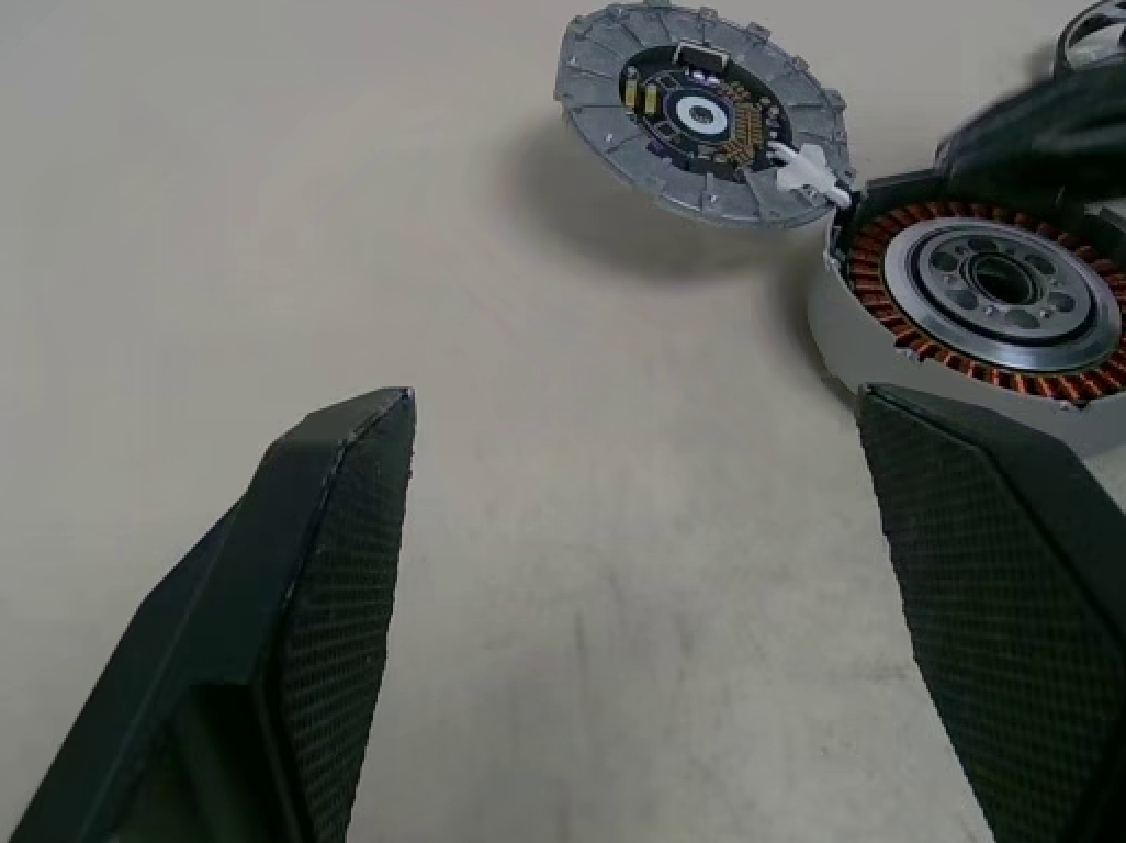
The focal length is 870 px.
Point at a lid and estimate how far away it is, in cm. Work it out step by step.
Position in the image: (712, 119)
Edges: (560, 64), (850, 165)
Apparent span = sqrt((850 - 560)**2 + (165 - 64)**2) = 307 px
Real span ~ 8.5 cm
Depth = focal length * real span / apparent span = 870 * 8.5 / 307 = 24.1 cm
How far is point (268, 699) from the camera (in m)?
0.060
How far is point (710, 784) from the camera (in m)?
0.151
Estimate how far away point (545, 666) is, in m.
0.166
